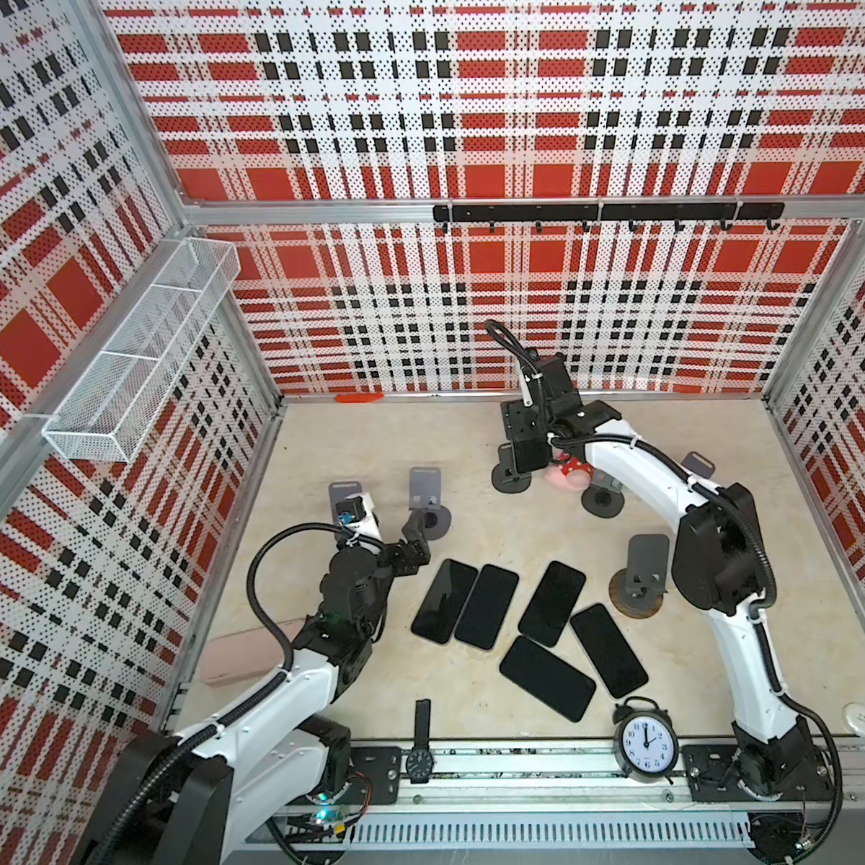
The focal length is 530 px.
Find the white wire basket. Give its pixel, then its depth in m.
(106, 413), 0.695 m
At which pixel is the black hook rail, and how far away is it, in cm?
(490, 214), 89.4 cm
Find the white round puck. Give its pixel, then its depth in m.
(856, 716), 0.793 m
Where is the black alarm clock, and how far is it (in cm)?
(644, 740), 75.6 cm
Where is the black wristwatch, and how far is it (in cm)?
(420, 760), 76.0 cm
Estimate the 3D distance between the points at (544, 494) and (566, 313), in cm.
39.1
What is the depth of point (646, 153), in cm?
85.9
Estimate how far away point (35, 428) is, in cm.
61.4
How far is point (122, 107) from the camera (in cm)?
77.1
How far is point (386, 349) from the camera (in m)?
1.20
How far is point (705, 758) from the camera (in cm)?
75.6
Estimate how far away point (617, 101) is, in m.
0.80
